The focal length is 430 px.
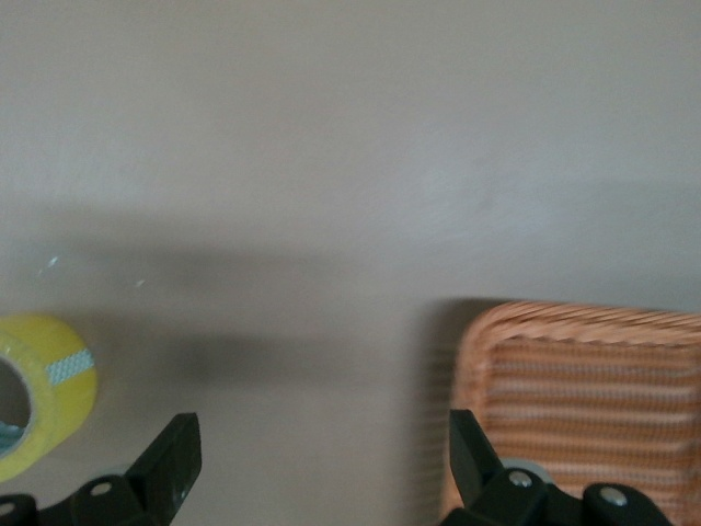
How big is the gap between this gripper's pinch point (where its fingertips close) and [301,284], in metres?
0.16

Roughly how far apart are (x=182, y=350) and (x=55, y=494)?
0.15 metres

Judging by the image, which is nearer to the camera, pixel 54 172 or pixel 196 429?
pixel 196 429

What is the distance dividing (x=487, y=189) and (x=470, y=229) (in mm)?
33

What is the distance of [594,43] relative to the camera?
0.31 m

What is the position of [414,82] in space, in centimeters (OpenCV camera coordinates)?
(4.5, -13.3, 31.0)

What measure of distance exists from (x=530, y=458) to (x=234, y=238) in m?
0.29

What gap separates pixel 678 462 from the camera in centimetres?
33.6

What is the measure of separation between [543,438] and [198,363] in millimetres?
274

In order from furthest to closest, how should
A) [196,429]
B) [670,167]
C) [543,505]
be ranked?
[670,167], [196,429], [543,505]

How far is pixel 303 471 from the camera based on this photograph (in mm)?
327

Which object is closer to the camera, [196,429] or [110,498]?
[110,498]

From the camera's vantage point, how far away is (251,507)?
32.7 cm

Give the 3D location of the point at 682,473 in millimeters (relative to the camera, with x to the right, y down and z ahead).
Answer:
(263, 167, 336)

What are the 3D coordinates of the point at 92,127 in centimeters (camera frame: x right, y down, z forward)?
(-18.8, -9.9, 30.3)

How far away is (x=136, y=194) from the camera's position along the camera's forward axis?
30.8cm

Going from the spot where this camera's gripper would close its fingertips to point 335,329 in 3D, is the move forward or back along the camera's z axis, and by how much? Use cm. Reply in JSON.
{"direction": "forward", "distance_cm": 15.7}

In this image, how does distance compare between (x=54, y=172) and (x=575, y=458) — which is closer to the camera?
(x=54, y=172)

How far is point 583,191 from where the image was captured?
319mm

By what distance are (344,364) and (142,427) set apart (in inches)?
6.31

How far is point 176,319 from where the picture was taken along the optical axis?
315 mm

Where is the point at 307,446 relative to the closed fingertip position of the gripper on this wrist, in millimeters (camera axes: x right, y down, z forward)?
(-25, 81, 162)

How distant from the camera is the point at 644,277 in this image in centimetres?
32.6

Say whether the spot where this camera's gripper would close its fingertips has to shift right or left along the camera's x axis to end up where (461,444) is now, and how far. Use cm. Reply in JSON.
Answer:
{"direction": "right", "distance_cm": 4.5}

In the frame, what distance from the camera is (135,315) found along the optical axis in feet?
1.03

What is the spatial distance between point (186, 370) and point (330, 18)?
11.05 inches

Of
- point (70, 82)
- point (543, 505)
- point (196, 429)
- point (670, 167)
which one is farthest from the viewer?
point (670, 167)
